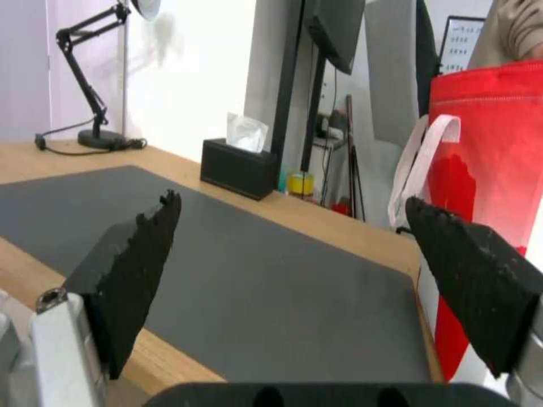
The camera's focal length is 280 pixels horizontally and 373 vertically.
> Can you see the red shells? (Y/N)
N.
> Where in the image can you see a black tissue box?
<237, 166>
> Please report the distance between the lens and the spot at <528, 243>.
About 0.255 m.
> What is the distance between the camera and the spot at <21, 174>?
About 0.619 m.
